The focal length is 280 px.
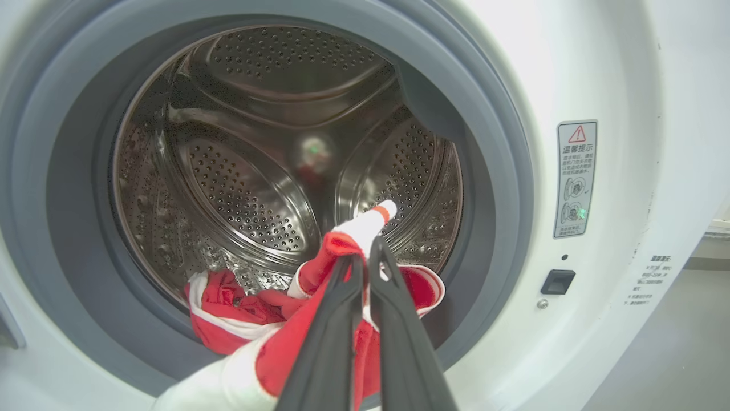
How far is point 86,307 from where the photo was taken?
0.602 ft

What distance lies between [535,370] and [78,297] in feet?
1.14

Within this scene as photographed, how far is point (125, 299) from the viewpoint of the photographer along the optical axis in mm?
221

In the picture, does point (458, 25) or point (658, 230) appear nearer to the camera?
point (458, 25)

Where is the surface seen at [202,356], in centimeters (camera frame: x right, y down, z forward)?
(-14.7, 12.0, 24.8)

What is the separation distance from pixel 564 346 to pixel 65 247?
1.204ft

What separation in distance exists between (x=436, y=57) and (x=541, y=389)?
26.4 cm

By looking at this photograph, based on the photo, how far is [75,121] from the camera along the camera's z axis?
0.492 feet

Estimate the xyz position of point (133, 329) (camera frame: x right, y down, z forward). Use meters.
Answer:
(-0.184, 0.083, 0.214)

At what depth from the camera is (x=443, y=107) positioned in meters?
0.15

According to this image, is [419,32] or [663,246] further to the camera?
[663,246]

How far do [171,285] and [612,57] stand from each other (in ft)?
1.22

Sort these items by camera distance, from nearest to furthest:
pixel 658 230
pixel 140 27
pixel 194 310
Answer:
1. pixel 140 27
2. pixel 658 230
3. pixel 194 310

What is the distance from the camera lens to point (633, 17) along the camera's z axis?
0.12 meters

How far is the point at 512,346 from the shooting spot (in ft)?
0.73

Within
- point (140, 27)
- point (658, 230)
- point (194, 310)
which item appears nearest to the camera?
point (140, 27)

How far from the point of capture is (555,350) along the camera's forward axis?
8.69 inches

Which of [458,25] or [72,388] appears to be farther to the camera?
[72,388]

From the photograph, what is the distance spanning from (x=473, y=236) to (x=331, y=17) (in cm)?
15.8

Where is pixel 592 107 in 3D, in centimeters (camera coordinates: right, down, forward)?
(12.0, -6.2, 14.3)

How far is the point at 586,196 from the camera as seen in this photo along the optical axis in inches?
6.59

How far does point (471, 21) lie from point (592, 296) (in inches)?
8.02

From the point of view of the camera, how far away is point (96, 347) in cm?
18.4
